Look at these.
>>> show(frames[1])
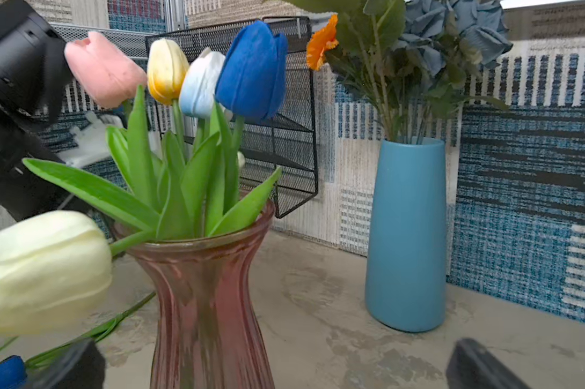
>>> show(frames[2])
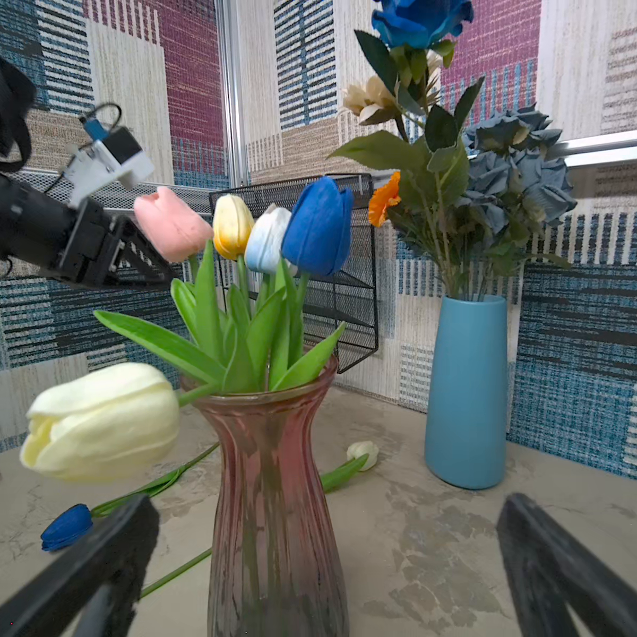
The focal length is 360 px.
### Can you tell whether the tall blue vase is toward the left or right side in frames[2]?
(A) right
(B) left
(A) right

